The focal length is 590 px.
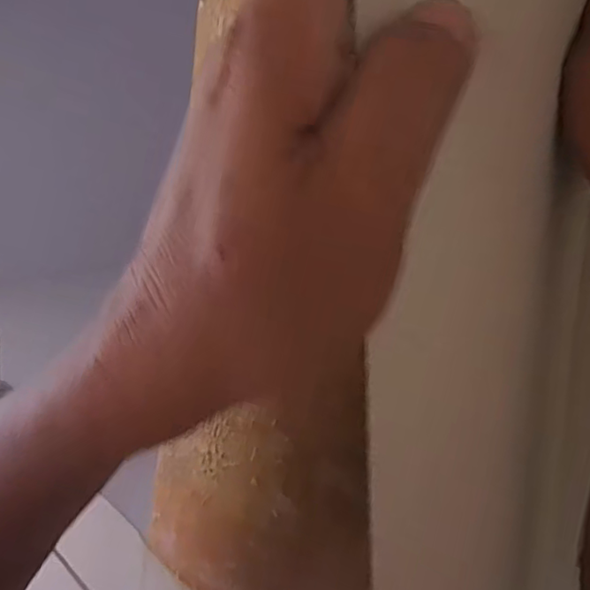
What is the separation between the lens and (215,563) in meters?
0.361

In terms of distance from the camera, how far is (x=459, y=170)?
34.1 cm

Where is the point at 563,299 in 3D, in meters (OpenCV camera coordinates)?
(0.139, 0.002, 0.359)

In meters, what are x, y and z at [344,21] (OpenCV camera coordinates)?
(0.010, -0.065, 0.145)

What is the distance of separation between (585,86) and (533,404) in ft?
0.562

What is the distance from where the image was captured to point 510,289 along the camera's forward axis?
0.355 metres

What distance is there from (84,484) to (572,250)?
28.1 centimetres

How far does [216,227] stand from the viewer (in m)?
0.134

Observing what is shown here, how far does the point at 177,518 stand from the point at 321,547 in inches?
3.73

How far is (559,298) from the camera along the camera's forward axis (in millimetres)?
357

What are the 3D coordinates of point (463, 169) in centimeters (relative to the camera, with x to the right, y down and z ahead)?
(8.5, -6.8, 34.1)

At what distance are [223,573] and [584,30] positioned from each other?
0.355 meters

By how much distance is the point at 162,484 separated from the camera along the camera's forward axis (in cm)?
37.9

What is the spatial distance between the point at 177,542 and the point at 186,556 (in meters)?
0.010

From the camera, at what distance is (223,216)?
5.24 inches

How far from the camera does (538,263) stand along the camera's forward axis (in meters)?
0.350

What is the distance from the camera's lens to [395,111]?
139 millimetres

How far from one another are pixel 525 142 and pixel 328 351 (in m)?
0.234
